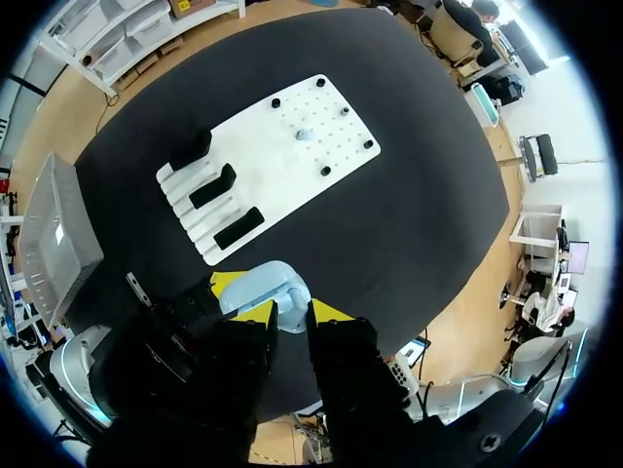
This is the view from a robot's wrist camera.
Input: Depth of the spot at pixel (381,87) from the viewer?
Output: I'd say 11.0 inches.
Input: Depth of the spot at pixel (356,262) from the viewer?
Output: I'd say 11.3 inches.
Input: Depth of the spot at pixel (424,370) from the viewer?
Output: I'd say 48.6 inches.
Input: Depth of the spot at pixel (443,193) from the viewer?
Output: I'd say 12.1 inches.
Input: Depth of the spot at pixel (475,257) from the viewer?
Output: I'd say 13.1 inches.
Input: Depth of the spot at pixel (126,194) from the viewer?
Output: I'd say 9.2 inches.
